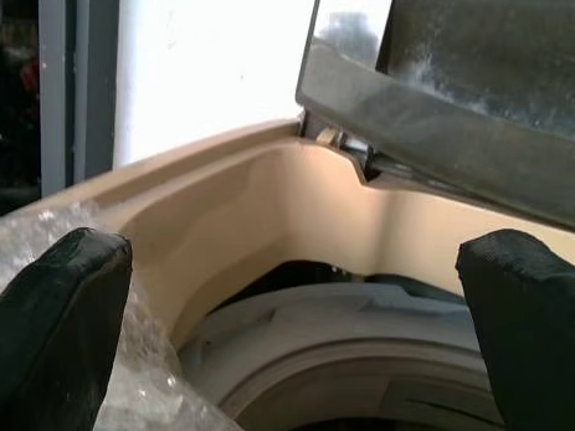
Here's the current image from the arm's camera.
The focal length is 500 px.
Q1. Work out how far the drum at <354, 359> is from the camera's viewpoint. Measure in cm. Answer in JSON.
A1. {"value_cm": 38.3}

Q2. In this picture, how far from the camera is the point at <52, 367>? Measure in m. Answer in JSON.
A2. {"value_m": 0.062}

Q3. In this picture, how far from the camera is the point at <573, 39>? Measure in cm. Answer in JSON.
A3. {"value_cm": 32.7}

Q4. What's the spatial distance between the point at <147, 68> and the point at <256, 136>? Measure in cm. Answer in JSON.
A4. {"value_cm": 35.4}

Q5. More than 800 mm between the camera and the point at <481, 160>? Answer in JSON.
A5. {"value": false}

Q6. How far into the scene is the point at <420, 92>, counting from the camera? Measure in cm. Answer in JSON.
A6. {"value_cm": 36.3}

